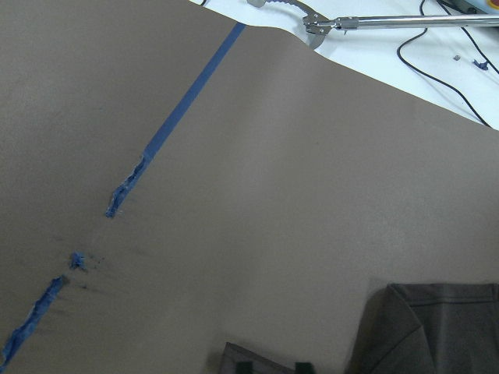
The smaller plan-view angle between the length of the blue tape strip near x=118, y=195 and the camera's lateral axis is 68 deg.
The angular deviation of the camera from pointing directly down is 32 deg.
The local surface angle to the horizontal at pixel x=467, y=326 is 0 deg.
